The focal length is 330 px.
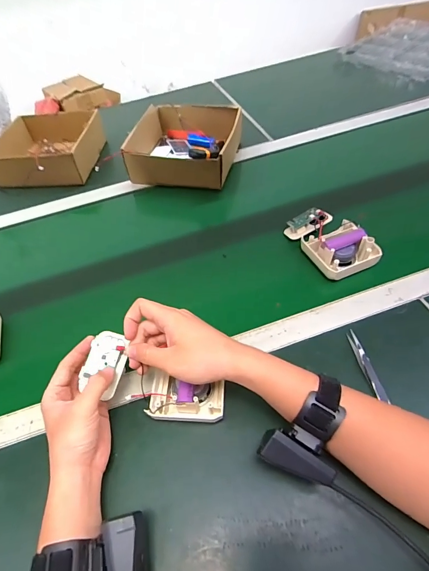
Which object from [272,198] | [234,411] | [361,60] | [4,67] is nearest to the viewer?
[234,411]

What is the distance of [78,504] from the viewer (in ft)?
0.961

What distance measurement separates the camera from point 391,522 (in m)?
0.295

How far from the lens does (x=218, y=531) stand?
0.315m

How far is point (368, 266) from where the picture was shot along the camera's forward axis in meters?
0.521

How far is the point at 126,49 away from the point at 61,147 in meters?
1.843

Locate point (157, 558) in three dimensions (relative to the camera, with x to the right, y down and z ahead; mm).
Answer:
(-56, 271, 302)

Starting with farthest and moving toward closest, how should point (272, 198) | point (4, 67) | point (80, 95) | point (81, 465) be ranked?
point (4, 67) → point (80, 95) → point (272, 198) → point (81, 465)

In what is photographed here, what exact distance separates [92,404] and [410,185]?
64.5cm

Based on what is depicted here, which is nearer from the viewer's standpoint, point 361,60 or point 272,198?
point 272,198

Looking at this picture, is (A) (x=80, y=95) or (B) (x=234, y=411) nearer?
(B) (x=234, y=411)

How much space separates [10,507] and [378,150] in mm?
867

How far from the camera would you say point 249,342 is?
45.3 centimetres

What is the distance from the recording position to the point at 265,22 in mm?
2206

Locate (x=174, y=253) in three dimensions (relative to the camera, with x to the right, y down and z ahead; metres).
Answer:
(-0.076, -0.054, 0.628)

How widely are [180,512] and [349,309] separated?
33.8 centimetres

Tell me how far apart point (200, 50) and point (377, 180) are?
7.060ft

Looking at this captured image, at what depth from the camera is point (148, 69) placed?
91.37 inches

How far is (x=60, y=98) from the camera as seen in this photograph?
1.593 meters

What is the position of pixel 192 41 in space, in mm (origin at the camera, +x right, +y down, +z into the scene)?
(-145, -1534, 2297)

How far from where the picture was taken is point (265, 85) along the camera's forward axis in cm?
108.9

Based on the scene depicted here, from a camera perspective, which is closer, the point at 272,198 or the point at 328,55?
the point at 272,198

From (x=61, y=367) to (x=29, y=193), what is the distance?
580mm
